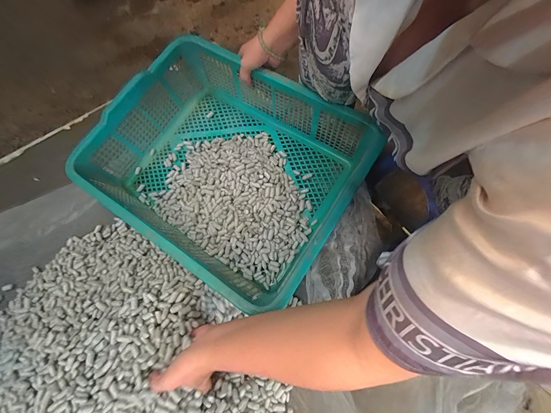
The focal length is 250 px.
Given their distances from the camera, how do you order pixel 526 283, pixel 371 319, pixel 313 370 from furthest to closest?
1. pixel 313 370
2. pixel 371 319
3. pixel 526 283

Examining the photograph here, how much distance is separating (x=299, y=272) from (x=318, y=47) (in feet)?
1.011

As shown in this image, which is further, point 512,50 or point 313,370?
point 313,370

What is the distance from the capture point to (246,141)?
0.570 m

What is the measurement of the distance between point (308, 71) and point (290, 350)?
1.263 ft

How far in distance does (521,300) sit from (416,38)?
216mm

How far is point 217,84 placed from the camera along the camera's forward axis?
1.980ft

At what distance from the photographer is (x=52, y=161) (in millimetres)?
705

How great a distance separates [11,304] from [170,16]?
1.110 meters

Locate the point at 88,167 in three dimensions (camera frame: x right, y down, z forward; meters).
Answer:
(-0.368, -0.077, 0.502)

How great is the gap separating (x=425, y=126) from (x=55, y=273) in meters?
0.640

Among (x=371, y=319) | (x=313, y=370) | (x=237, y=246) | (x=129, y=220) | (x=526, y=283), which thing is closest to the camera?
(x=526, y=283)

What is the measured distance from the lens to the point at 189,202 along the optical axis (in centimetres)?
52.5

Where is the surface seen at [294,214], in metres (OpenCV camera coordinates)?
(0.038, 0.016, 0.510)

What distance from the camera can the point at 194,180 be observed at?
1.778 feet

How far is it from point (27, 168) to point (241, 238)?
63.1 cm

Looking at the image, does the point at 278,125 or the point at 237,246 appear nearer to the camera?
the point at 237,246

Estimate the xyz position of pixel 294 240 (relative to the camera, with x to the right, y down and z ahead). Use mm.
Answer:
(37, 68, 503)

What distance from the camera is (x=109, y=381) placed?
0.347 m

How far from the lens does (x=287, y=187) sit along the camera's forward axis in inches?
20.80

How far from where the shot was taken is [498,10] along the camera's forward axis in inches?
4.83

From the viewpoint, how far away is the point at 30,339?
40.9 cm

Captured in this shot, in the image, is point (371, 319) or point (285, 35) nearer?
point (371, 319)
